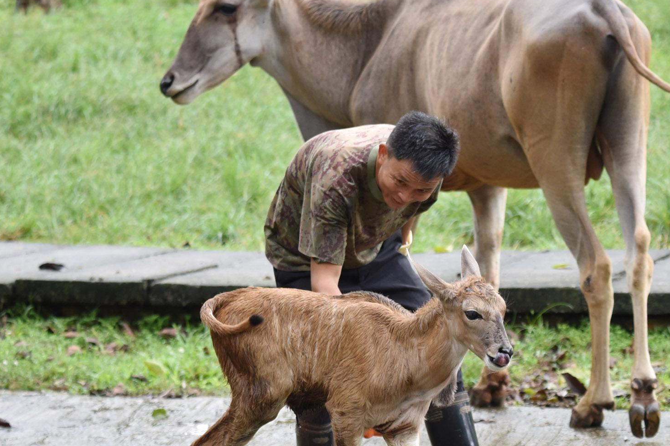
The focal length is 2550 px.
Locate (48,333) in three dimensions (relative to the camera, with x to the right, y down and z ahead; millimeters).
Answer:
(-1593, 614, 14134)

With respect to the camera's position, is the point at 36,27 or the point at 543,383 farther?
the point at 36,27

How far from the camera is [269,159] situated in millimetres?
19439

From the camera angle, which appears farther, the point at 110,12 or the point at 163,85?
the point at 110,12

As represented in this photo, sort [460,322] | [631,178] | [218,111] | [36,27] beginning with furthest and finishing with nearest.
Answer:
[36,27] → [218,111] → [631,178] → [460,322]

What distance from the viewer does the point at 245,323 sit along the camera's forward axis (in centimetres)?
746

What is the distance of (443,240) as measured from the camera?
16.3m

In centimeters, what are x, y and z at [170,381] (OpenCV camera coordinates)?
(-81, 78, 1246)

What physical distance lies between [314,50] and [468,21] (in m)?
1.82

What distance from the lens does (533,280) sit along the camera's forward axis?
13454mm

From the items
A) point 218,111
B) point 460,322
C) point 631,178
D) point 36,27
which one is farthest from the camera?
point 36,27

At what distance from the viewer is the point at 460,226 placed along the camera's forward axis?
55.7ft

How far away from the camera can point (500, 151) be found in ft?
37.3

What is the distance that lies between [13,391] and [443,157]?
540cm

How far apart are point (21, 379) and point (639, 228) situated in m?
3.57

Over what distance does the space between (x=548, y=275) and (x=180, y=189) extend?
561 cm

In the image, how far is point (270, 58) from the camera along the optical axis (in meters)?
14.0

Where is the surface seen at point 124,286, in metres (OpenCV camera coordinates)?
(-1.16, 0.35, 14.04)

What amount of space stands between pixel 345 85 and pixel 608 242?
245 centimetres

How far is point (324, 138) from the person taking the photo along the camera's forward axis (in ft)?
28.0

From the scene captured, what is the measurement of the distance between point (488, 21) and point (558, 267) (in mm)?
2534

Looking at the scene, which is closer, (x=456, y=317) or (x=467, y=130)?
(x=456, y=317)

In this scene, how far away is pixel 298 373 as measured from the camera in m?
7.51
